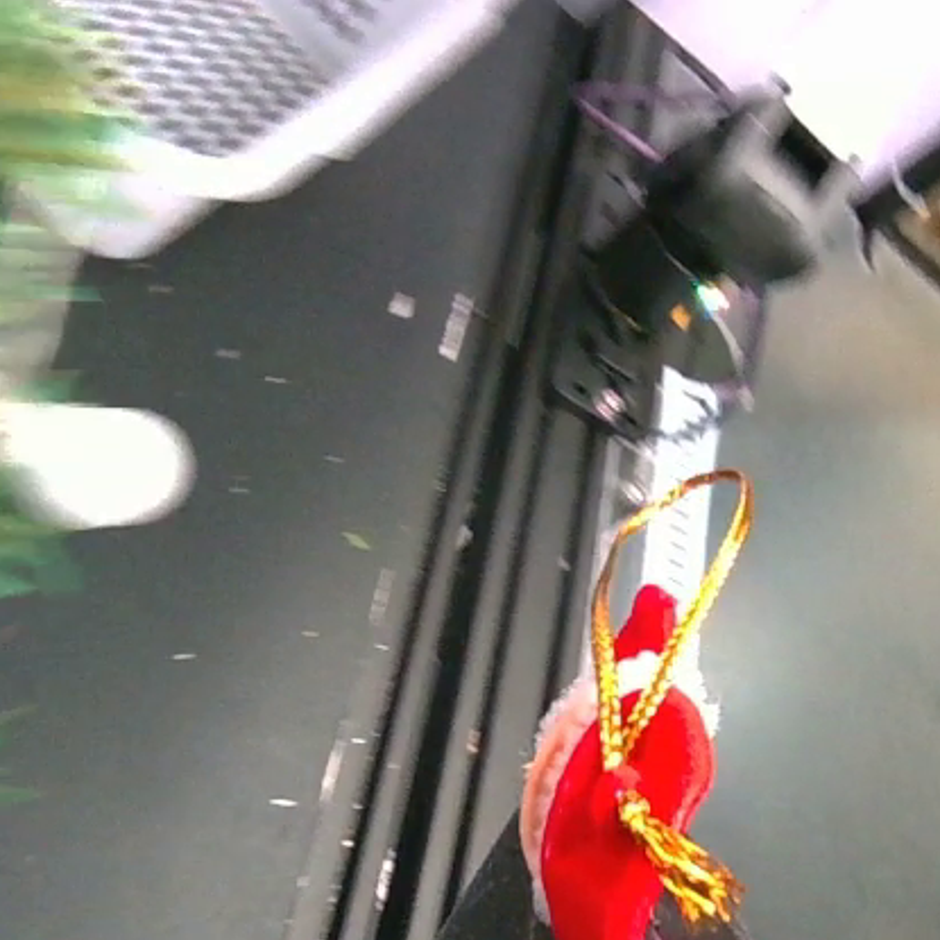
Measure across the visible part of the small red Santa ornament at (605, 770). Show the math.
Actual span ≈ 1.6 cm
Endpoints: (527, 768), (713, 773)
Apparent span = √((713 - 527)² + (773 - 768)²) = 186 px
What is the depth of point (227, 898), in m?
0.293
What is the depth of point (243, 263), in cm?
38.6
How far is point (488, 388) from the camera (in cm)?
45.2
